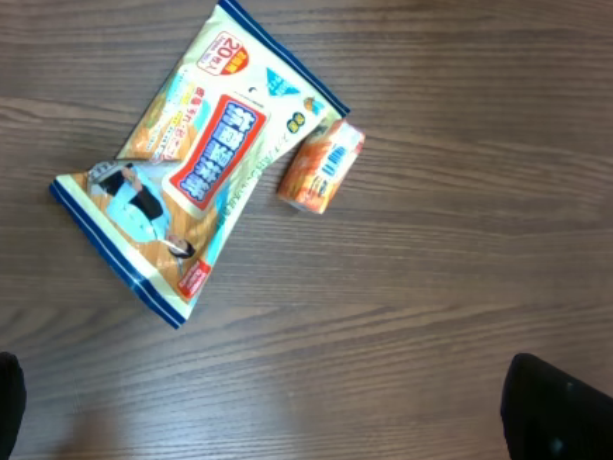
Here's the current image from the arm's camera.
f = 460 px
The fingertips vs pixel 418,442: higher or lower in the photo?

In the photo, the fingertips appear higher than pixel 418,442.

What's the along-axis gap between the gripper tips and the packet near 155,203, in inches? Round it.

Estimated 9 inches.

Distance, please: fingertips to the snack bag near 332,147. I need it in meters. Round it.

0.28 meters, roughly.

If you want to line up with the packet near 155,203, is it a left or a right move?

It's left for the packet near 155,203.

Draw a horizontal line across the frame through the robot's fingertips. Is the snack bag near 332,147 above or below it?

In the frame, the snack bag near 332,147 is above the robot's fingertips.

